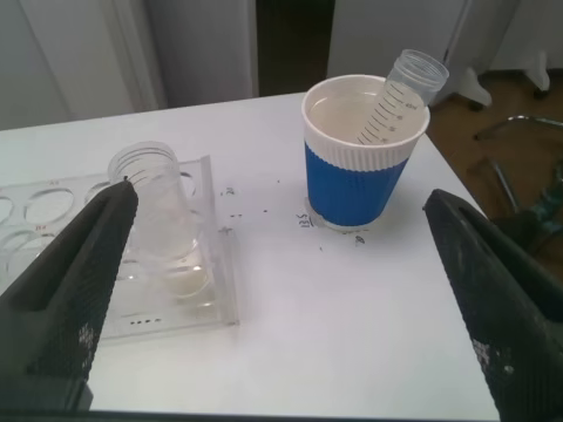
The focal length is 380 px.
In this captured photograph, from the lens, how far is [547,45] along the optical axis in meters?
1.586

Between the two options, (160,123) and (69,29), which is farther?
(69,29)

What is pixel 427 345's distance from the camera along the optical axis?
23.4 centimetres

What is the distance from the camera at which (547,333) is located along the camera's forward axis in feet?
0.252

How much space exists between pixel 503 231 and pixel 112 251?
3.436 feet

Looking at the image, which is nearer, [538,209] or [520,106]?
[538,209]

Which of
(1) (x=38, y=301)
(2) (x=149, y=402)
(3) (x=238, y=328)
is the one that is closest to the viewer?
(1) (x=38, y=301)

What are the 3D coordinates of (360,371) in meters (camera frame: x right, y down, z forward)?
(0.045, 0.092, 0.222)

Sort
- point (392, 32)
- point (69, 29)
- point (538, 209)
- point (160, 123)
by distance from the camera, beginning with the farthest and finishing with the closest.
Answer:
point (392, 32)
point (538, 209)
point (69, 29)
point (160, 123)

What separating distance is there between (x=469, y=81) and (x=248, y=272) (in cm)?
154.1

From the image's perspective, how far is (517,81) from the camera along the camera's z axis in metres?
1.670

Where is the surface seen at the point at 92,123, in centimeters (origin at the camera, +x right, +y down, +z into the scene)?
(-19.0, -8.8, 36.6)

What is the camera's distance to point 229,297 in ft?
0.763

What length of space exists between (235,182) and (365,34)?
1.166 metres

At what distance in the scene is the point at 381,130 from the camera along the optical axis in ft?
0.786

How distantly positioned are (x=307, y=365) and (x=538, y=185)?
1.359 meters

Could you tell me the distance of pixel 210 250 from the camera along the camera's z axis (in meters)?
0.205

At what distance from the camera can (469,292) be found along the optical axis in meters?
0.102

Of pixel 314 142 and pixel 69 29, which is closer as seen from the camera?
pixel 314 142

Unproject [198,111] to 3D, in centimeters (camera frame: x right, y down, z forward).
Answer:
(-8.4, -10.0, 38.1)

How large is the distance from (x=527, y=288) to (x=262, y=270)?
18.8 cm

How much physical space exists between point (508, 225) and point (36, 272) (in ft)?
3.517

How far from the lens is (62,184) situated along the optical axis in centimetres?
22.1
